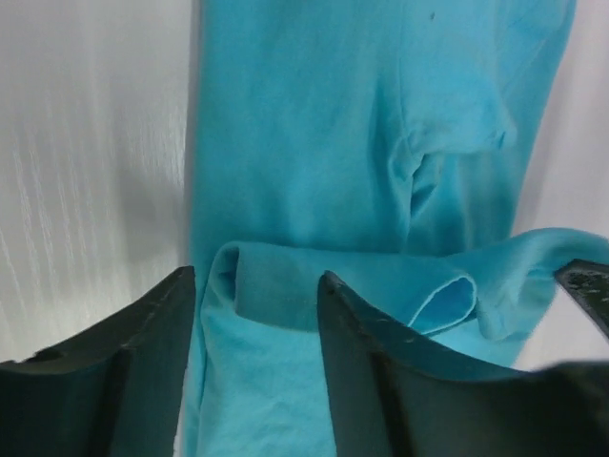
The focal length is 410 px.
Depth of the cloth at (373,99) from the viewer, in m? Tell me briefly.
=> Estimated at 0.168 m.
I need to center on the cloth. Shift left or right? Tell me briefly.
=> From what I can see, right.
